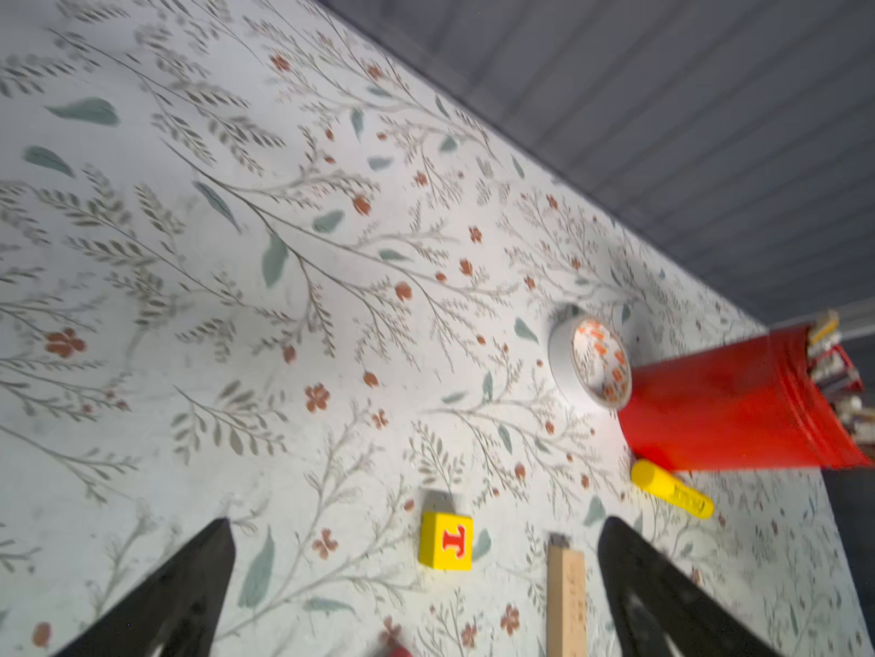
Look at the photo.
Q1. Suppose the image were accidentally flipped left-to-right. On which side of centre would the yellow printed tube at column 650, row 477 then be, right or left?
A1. Left

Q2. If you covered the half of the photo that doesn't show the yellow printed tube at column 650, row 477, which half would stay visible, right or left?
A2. Right

